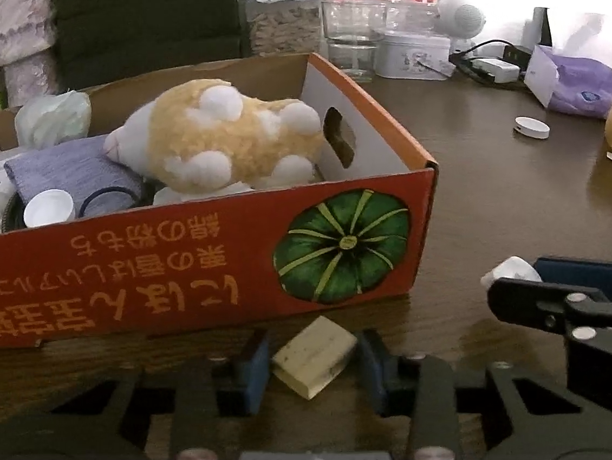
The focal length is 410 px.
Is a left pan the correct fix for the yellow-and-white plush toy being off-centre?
Yes.

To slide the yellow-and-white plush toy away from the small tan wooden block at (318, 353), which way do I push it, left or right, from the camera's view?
Left.

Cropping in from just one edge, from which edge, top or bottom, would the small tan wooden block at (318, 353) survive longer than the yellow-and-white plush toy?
Top.

